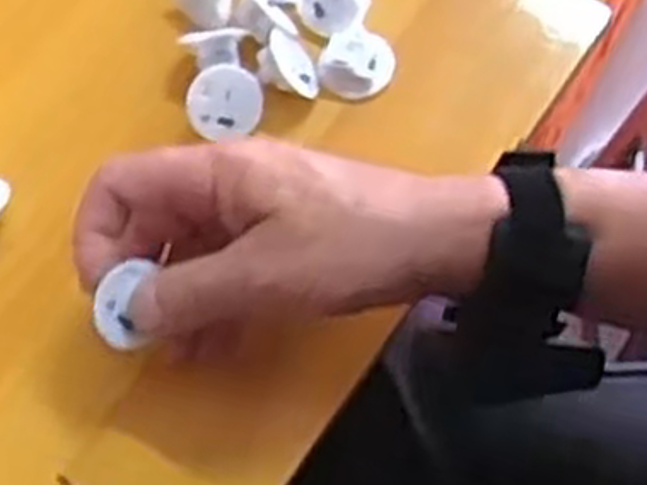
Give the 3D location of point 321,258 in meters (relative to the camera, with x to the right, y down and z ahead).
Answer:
(0.000, 0.006, 0.443)

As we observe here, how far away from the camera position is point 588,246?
44.4 cm

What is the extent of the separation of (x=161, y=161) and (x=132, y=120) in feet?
0.34

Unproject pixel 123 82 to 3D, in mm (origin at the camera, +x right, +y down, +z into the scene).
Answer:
(-88, -71, 573)

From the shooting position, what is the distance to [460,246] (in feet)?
1.45

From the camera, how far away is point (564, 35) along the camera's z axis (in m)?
0.58

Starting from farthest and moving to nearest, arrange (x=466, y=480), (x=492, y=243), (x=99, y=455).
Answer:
(x=466, y=480) → (x=99, y=455) → (x=492, y=243)

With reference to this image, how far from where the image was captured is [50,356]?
1.709 ft

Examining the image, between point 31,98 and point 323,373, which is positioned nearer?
point 323,373

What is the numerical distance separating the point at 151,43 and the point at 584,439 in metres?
0.27

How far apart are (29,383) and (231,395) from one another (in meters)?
0.08

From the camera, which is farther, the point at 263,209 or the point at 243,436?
the point at 243,436

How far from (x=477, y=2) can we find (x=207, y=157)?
18.7cm

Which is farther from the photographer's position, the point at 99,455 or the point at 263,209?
the point at 99,455

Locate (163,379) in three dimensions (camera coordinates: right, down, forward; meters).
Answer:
(-0.063, 0.054, 0.511)

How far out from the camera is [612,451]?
57.5 cm

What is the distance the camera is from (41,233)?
0.54 m

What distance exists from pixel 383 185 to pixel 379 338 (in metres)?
0.07

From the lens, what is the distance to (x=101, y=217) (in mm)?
476

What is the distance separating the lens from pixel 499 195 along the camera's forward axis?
453 millimetres

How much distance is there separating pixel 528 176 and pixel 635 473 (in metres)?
0.18

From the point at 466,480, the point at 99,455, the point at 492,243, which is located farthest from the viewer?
the point at 466,480

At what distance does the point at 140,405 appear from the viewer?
0.51 metres
